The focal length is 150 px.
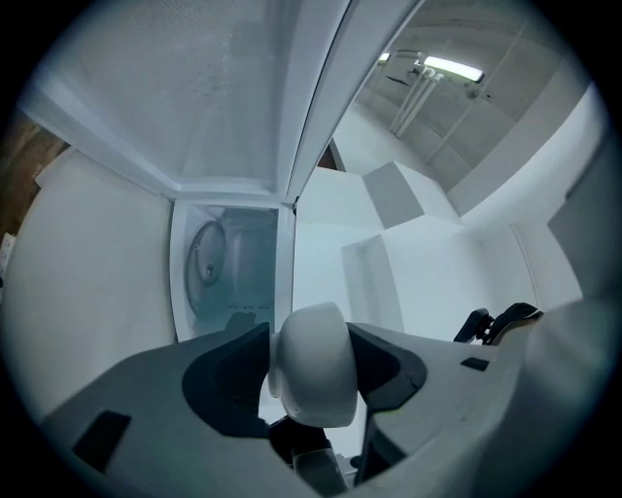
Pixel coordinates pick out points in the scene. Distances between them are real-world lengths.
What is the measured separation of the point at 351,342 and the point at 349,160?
114.2cm

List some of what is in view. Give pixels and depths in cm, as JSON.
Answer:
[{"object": "bowl", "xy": [314, 374], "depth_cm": 7.4}, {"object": "turntable", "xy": [208, 268], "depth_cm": 31.7}]

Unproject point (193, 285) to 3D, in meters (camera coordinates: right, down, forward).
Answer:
(-0.234, 0.074, 0.246)

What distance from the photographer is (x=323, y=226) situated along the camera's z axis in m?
0.550

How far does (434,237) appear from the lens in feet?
2.388

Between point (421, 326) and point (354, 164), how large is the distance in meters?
1.038

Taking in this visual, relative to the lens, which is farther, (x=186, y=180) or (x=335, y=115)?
(x=186, y=180)

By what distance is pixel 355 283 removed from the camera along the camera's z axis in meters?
0.675

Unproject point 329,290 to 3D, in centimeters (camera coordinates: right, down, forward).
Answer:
(8.7, 18.3, 63.2)

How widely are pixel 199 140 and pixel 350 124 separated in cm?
199.0

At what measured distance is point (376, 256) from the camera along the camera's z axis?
671 mm

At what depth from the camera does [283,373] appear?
0.082 metres

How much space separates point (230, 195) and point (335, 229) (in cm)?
43.5

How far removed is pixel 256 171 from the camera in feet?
0.497

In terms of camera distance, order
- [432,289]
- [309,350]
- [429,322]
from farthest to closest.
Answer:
[432,289]
[429,322]
[309,350]

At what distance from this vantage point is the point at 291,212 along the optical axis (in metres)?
0.258

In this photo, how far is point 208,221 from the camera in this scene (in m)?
0.303

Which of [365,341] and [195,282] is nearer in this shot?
[365,341]
